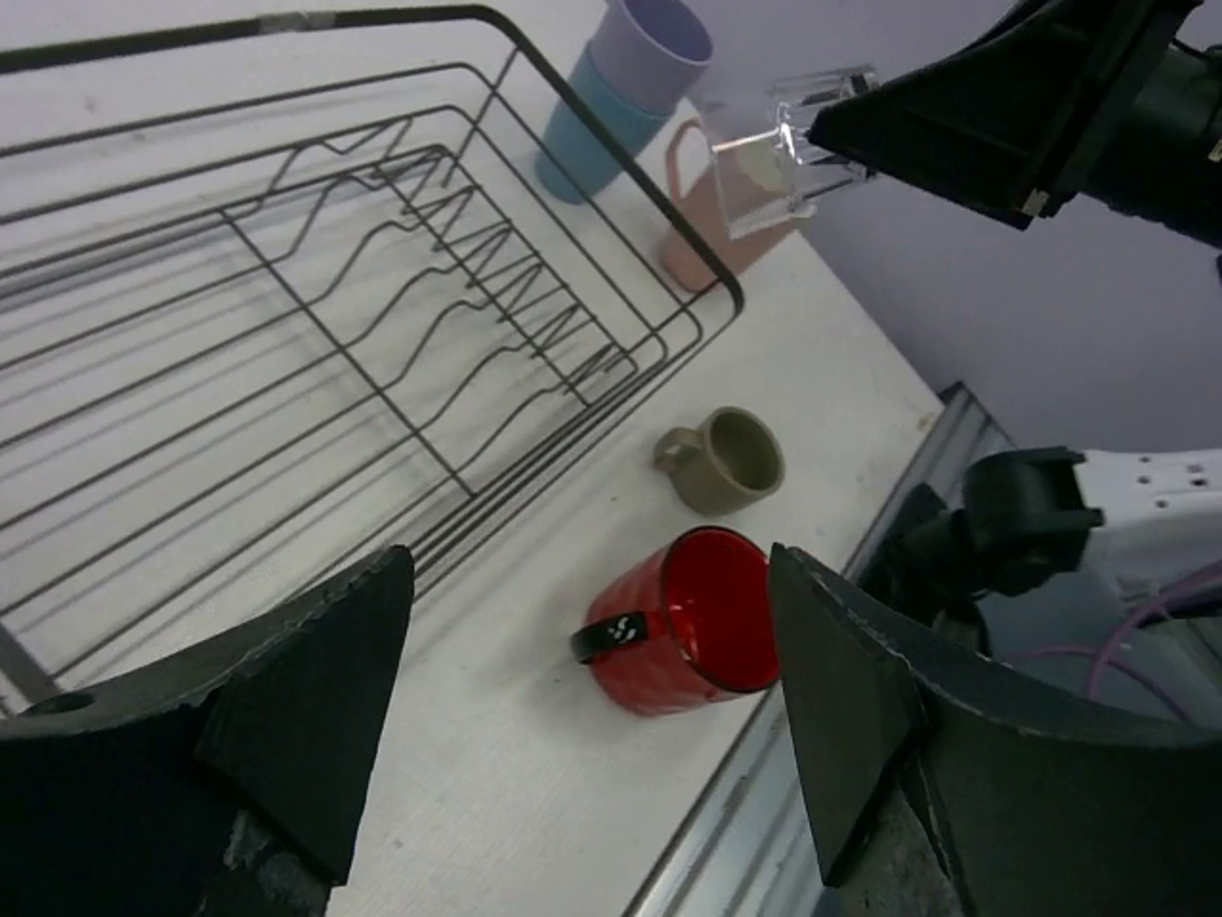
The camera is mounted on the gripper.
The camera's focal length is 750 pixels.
Ranked by vertical place in the image, with rank 1 nearest the top edge, which of the red handled mug located at (676, 639) or the small olive-beige cup located at (707, 457) has the lower-numbered rank?
[A] the red handled mug
[B] the small olive-beige cup

B

A robot reported the dark blue cup located at (579, 151) as the less distant object compared with the red handled mug located at (676, 639). Was that report accurate?
[A] yes
[B] no

B

